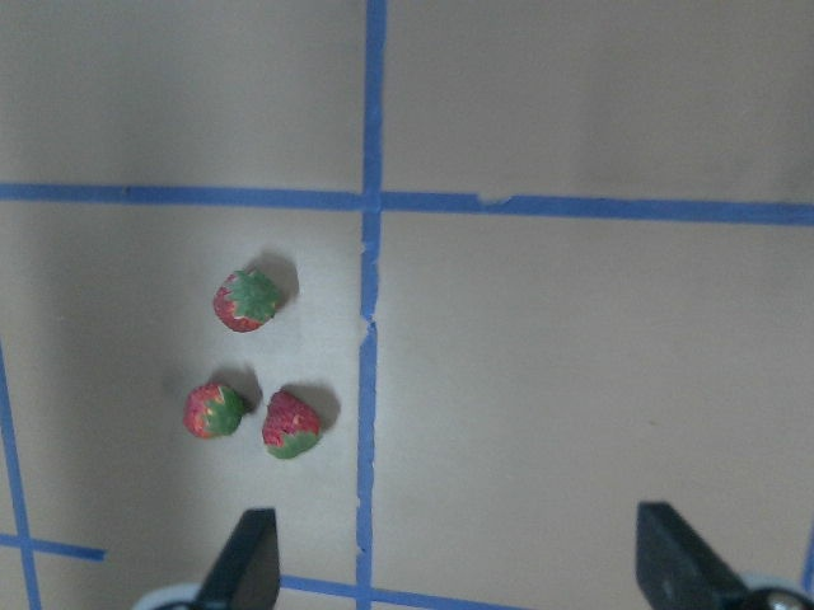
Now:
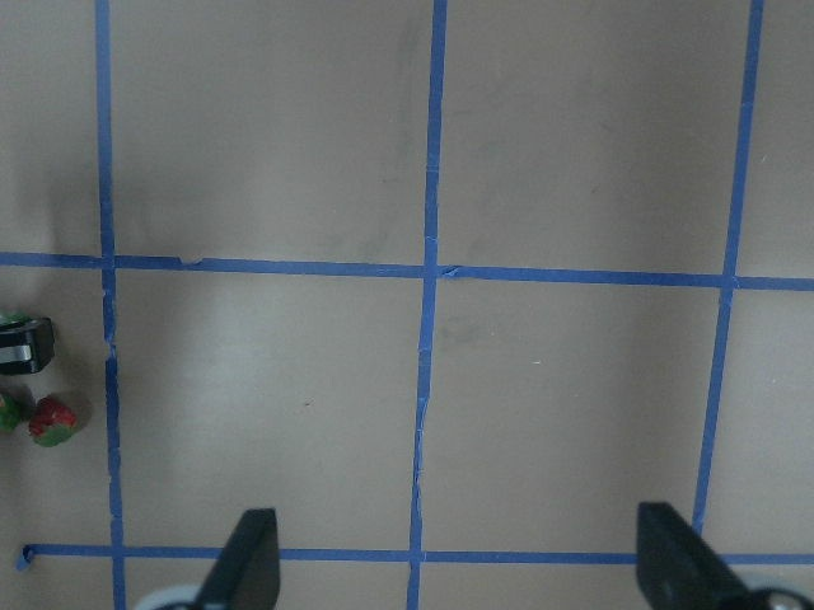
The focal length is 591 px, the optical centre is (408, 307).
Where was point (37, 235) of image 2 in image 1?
[277, 164]
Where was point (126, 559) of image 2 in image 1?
[374, 604]
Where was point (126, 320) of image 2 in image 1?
[393, 287]
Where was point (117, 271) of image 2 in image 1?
[384, 214]
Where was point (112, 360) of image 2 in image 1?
[370, 342]
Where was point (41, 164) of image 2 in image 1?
[282, 54]
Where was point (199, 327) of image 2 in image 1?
[498, 299]
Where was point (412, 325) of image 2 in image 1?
out of view
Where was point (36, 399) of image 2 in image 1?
[267, 394]
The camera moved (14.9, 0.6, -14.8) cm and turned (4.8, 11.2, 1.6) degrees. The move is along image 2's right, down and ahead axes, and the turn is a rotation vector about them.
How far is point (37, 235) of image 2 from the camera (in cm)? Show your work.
Same point in image 1: (277, 164)
Lens distortion: small
With the camera's turn undone = (277, 164) rotated by (-4.8, -11.2, -1.6) degrees = (148, 214)
Shift in x = 148 − 37 = 111 px
Pixels from centre = 148 − 408 = -260 px
Depth = (focal length × move right − pixels from centre × move ahead) / shift = (591 × 14.9 − (-260) × (-14.8)) / 111 = (8805.9 − 3848) / 111 = 4957.9 / 111 = 44.7 cm
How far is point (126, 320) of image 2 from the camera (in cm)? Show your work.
Same point in image 1: (393, 287)
Lens distortion: small
With the camera's turn undone = (393, 287) rotated by (-4.8, -11.2, -1.6) degrees = (275, 339)
Shift in x = 275 − 126 = 149 px
Pixels from centre = 275 − 408 = -133 px
Depth = (focal length × move right − pixels from centre × move ahead) / shift = (591 × 14.9 − (-133) × (-14.8)) / 149 = (8805.9 − 1968.4) / 149 = 6837.5 / 149 = 45.9 cm
